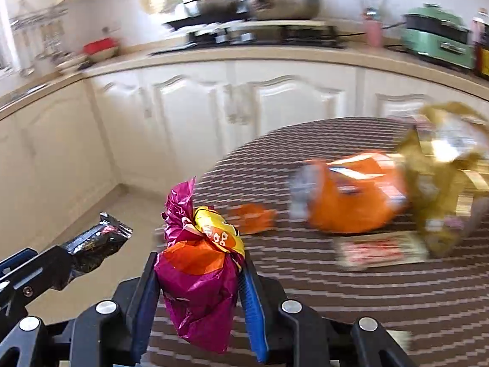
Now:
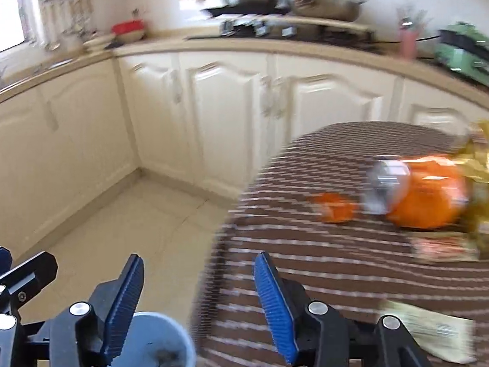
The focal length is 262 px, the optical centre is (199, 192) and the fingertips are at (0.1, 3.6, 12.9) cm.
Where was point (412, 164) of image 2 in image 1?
[343, 165]
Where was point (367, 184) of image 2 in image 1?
[294, 190]
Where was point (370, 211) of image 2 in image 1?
[293, 218]
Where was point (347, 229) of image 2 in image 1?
[266, 240]
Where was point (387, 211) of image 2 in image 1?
[309, 218]
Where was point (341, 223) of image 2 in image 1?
[259, 234]
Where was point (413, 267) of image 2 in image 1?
[336, 276]
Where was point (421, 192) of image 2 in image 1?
[345, 195]
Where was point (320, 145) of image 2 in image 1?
[257, 153]
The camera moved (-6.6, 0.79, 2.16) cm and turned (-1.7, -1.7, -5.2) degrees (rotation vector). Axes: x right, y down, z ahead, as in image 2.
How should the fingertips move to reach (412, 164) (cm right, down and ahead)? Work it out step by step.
Same point in image 1: (343, 165)
Lens distortion: too large to triangulate
Depth by eye ≈ 20.6 cm
Right of the camera ≈ 22.4 cm
Down from the camera ≈ -2.9 cm
From the fingertips = (right, down, depth) - fingertips = (22.4, -2.9, 20.6) - (0.1, 3.6, 12.9) = (22.3, -6.5, 7.7) cm
Between the fingers? no
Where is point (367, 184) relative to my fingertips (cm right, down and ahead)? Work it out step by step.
Same point in image 1: (294, 190)
Lens distortion: too large to triangulate
Depth by eye ≈ 22.0 cm
Right of the camera ≈ 16.7 cm
Down from the camera ≈ -0.8 cm
From the fingertips = (right, down, depth) - fingertips = (16.7, -0.8, 22.0) - (0.1, 3.6, 12.9) = (16.6, -4.4, 9.1) cm
Between the fingers? no
